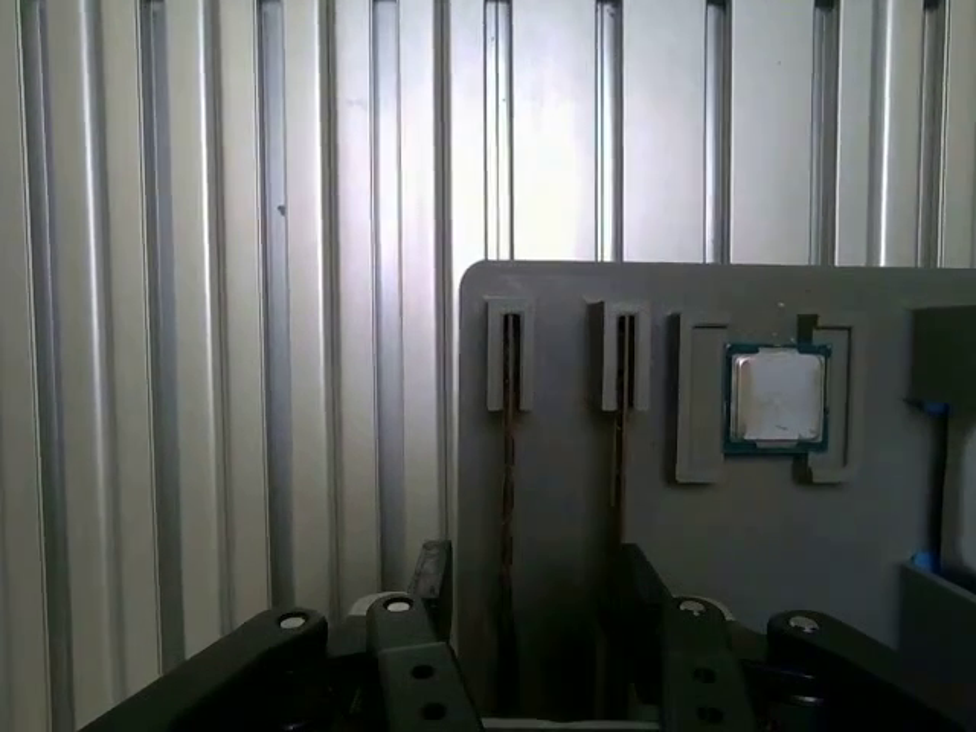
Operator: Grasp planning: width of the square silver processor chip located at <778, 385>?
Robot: About 3.2 cm, judging by the image.
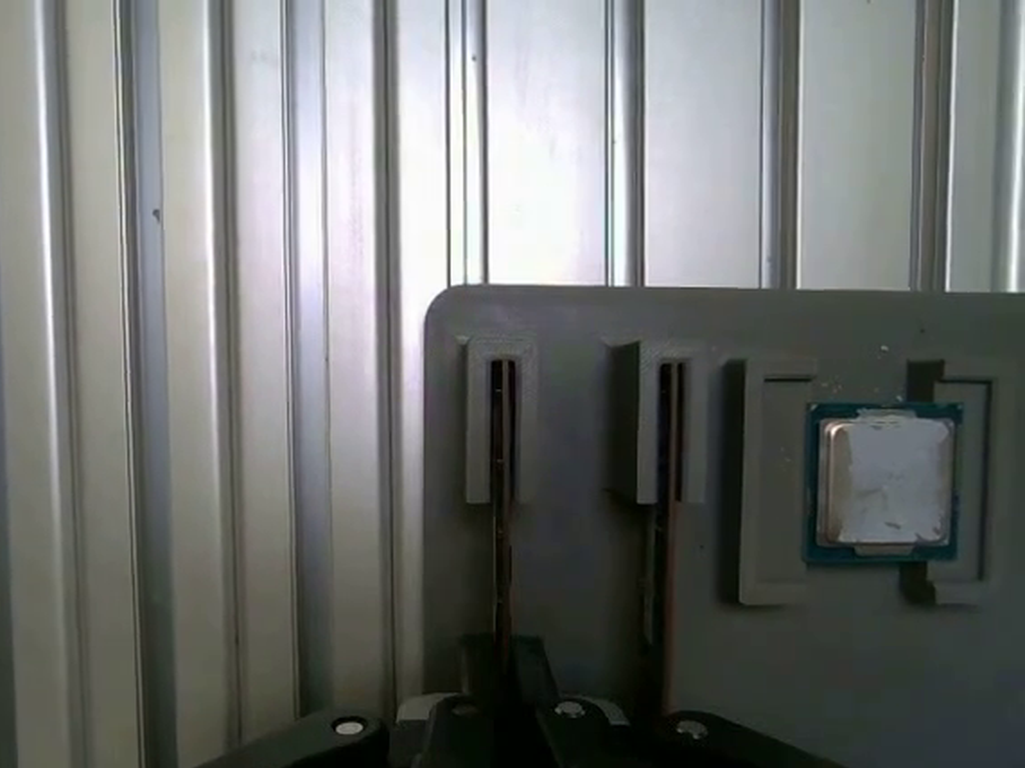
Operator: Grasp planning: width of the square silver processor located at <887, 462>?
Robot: About 3.2 cm, judging by the image.
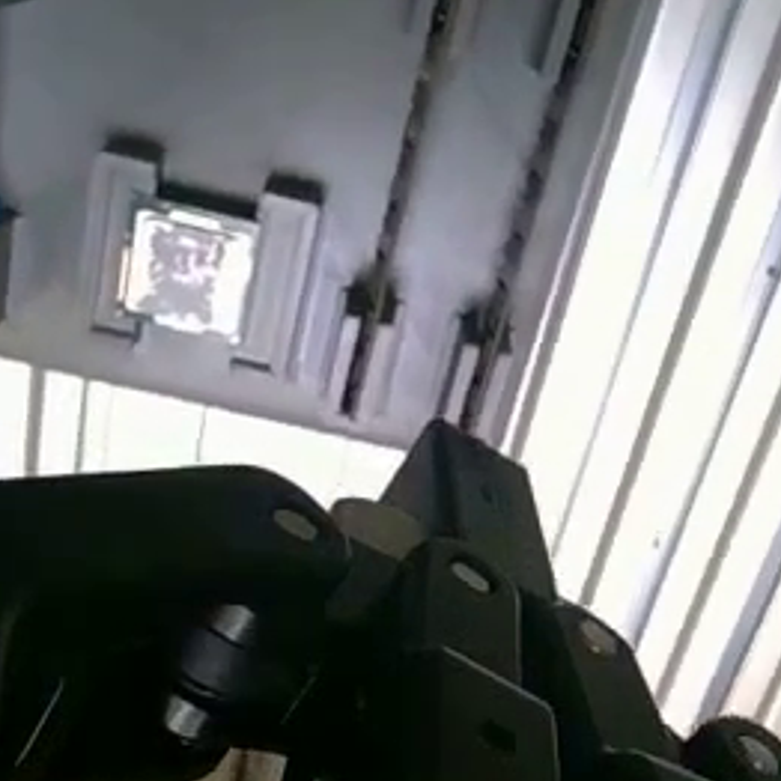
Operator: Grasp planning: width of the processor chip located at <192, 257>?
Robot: About 3.6 cm, judging by the image.
